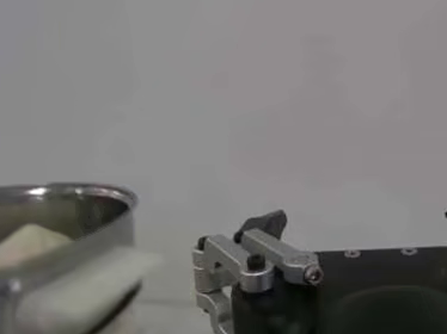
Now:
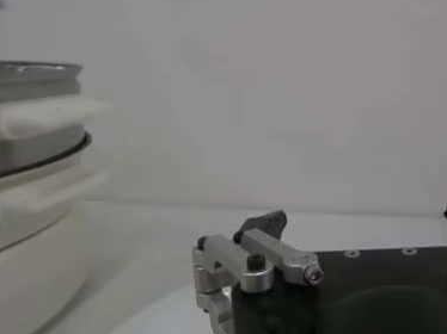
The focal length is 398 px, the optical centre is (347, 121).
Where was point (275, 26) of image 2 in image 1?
[336, 123]
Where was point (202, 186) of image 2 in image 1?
hidden
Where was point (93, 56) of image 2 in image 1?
[155, 159]
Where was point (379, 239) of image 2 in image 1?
out of view
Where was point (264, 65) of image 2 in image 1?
[326, 163]
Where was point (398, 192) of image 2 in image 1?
out of view
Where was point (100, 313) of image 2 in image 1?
out of view
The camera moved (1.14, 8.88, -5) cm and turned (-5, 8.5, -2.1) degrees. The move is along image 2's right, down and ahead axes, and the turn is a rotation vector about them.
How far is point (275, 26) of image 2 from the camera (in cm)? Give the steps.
In image 1: (336, 123)
Lens distortion: small
With the camera's turn undone = (336, 123) rotated by (5, -8.5, 2.1) degrees = (277, 86)
Shift in y = 86 - 26 = 60 px
Pixels from centre = 86 - 121 = -35 px
Depth = (focal length * move down - pixels from centre * move ahead) / shift = (398 * 8.88 - (-35) * (-5)) / 60 = (3534.24 - 175) / 60 = 3359.24 / 60 = 56.0 cm
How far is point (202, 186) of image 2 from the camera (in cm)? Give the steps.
In image 1: hidden, so can't triangulate
Depth by eye ≈ 60.3 cm
